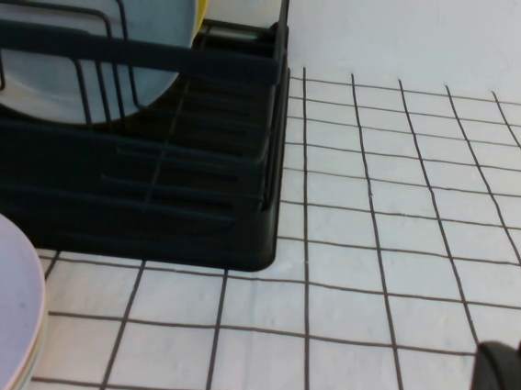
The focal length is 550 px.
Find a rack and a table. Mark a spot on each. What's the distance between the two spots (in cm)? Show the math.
Rack: pixel (184, 183), depth ~ 39.2 cm
Table: pixel (413, 228), depth ~ 42.9 cm
Difference across the image ~ 17.3 cm
Depth difference = 42.9 - 39.2 = 3.7 cm
Straight-line distance = sqrt(difference across the image**2 + depth difference**2) = sqrt(17.3**2 + 3.7**2) = 17.7 cm
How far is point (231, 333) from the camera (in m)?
0.332
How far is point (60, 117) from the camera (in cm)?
41.1
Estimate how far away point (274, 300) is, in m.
0.355
